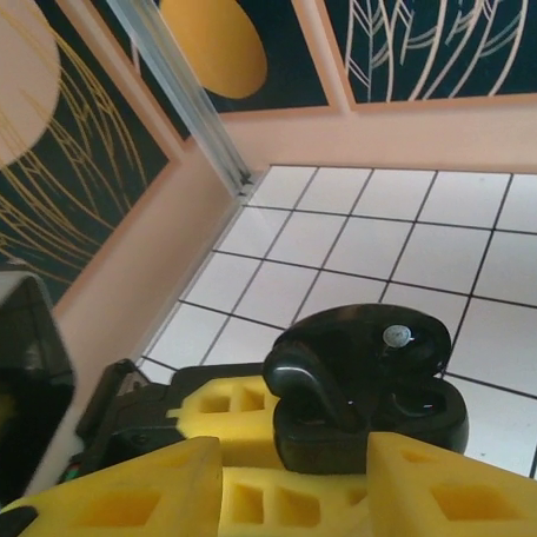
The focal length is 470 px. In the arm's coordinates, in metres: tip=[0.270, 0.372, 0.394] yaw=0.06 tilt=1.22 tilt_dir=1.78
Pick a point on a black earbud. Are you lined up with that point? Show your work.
Black earbud: at (293, 370)
Where the gripper would land, going straight down: (333, 496)
Gap right in the image ~ -0.003 m
Gap up in the image ~ 0.028 m
Image right, in the arm's axes = (cos(yaw), sin(yaw)) = (cos(0.06), sin(0.06)) = (0.998, 0.060)
Image up, in the arm's axes = (-sin(yaw), cos(yaw)) = (-0.060, 0.998)
Move = gap right * image right + gap up * image up = -0.003 * (0.998, 0.060) + 0.028 * (-0.060, 0.998) = (-0.005, 0.028) m
Target = tip + move = (0.270, 0.372) + (-0.005, 0.028) = (0.265, 0.400) m
Distance to move = sqrt((-0.005)**2 + 0.028**2) = 0.028 m
Lined up (within 0.02 m)? 0.028 >= 0.02, so no
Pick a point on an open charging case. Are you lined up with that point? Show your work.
Open charging case: at (372, 383)
Where the gripper would land, going straight down: (333, 496)
Gap right in the image ~ 0.014 m
Gap up in the image ~ 0.028 m
Image right, in the arm's axes = (cos(yaw), sin(yaw)) = (cos(0.06), sin(0.06)) = (0.998, 0.060)
Image up, in the arm's axes = (-sin(yaw), cos(yaw)) = (-0.060, 0.998)
Move = gap right * image right + gap up * image up = 0.014 * (0.998, 0.060) + 0.028 * (-0.060, 0.998) = (0.012, 0.029) m
Target = tip + move = (0.270, 0.372) + (0.012, 0.029) = (0.282, 0.401) m
Distance to move = sqrt(0.012**2 + 0.029**2) = 0.031 m
Lined up (within 0.02 m)? 0.031 >= 0.02, so no
